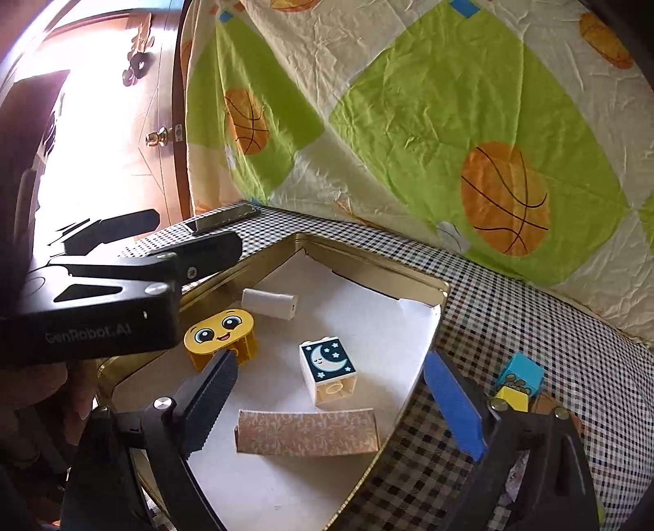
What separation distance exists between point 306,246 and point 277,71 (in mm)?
381

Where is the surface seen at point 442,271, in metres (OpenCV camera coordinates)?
(0.169, -0.016, 0.351)

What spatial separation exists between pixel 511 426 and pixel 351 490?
115 mm

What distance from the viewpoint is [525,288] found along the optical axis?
325mm

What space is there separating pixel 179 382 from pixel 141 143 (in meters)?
0.962

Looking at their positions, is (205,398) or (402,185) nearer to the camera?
(205,398)

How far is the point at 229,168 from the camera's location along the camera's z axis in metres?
0.546

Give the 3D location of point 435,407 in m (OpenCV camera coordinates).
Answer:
(0.086, 0.103, 0.174)

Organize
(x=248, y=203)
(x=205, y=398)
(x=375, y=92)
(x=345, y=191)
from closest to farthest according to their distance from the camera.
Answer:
(x=205, y=398) < (x=375, y=92) < (x=345, y=191) < (x=248, y=203)

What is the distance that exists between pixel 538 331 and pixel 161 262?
0.385 m

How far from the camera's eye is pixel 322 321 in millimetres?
247

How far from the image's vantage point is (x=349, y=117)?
0.343 metres

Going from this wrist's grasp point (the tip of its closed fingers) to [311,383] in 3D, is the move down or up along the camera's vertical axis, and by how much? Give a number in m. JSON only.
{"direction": "down", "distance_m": 0.034}

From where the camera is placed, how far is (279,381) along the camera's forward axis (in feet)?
0.609

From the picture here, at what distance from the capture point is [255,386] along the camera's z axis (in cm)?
17.9

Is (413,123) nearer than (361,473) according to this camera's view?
No

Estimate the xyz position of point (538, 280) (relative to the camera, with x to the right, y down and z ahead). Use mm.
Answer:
(334, -1, 301)

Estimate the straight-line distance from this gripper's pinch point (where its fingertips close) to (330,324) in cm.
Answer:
11.5

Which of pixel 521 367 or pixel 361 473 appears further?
pixel 521 367

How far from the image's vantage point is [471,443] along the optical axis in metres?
0.060

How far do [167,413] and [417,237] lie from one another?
0.427 metres

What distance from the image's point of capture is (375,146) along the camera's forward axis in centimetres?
35.0

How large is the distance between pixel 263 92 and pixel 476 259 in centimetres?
51.0

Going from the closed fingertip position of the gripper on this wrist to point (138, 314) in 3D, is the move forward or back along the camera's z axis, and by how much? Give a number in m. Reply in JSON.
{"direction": "back", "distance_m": 0.072}

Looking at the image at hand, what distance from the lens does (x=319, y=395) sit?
0.532ft

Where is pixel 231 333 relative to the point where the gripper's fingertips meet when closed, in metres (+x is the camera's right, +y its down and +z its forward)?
(-0.078, 0.004, 0.054)

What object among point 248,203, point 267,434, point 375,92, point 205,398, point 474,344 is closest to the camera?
point 205,398
